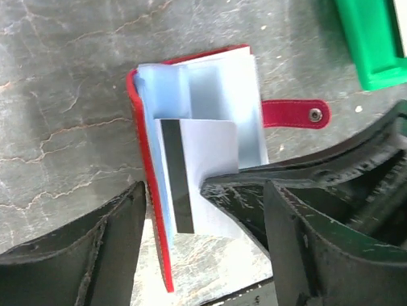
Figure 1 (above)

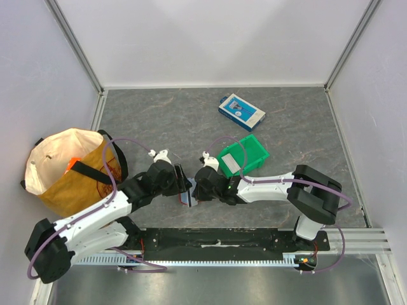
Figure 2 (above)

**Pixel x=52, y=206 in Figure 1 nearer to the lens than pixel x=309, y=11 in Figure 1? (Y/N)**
Y

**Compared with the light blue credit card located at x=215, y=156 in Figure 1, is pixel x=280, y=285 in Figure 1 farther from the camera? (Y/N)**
N

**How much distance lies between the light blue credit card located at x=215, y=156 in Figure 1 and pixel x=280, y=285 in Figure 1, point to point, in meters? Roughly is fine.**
0.09 m

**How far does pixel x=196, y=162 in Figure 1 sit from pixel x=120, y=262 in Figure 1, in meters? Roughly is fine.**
0.10 m

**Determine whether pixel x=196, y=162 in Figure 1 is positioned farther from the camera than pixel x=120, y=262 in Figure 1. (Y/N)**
Y

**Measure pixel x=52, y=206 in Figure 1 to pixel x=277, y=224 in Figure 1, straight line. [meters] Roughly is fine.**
0.14 m

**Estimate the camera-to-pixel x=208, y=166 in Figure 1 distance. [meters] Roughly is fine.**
0.20 m

